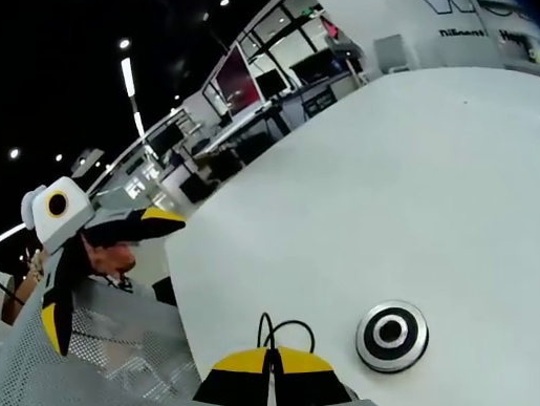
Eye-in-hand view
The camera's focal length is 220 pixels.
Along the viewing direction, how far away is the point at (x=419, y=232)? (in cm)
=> Seen from the camera, the point at (x=419, y=232) lies at a depth of 15.1 cm.
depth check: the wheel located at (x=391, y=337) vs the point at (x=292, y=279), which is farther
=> Of the pair the wheel located at (x=391, y=337) and the point at (x=292, y=279), the one farther out is the point at (x=292, y=279).
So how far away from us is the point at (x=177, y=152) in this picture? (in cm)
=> Looking through the camera, the point at (x=177, y=152) is about 368.9 cm away.
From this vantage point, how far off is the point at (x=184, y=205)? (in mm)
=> The camera sees the point at (x=184, y=205) at a depth of 3727 mm.
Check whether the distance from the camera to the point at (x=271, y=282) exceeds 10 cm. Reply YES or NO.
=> YES.
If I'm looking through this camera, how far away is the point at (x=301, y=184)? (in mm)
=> The camera sees the point at (x=301, y=184) at a depth of 336 mm.
